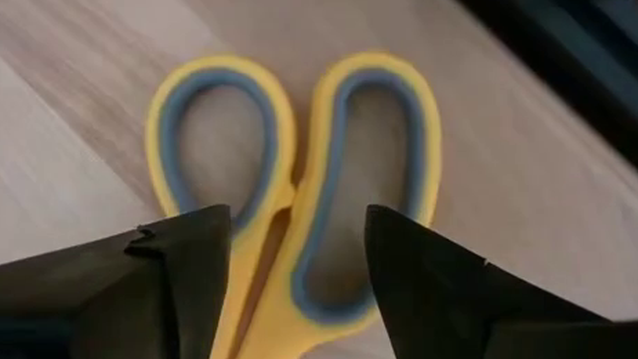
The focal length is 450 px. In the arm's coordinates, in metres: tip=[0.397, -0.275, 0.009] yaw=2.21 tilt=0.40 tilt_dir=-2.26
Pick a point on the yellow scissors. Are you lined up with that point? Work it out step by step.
Yellow scissors: pixel (293, 195)
Spot straight below the gripper: (302, 227)
Gap right in the picture: about -0.003 m
Gap up in the picture: about 0.008 m
Picture right, in the arm's axes = (cos(yaw), sin(yaw)) = (cos(2.21), sin(2.21)) = (-0.597, 0.803)
Picture up, in the arm's axes = (-sin(yaw), cos(yaw)) = (-0.803, -0.597)
Move = gap right * picture right + gap up * picture up = -0.003 * (-0.597, 0.803) + 0.008 * (-0.803, -0.597) = (-0.005, -0.007) m
Goal = tip + move = (0.397, -0.275) + (-0.005, -0.007) = (0.392, -0.282) m
Distance to move = sqrt((-0.005)^2 + (-0.007)^2) = 0.009 m
Lined up (within 0.02 m)? 0.009 < 0.02, so yes
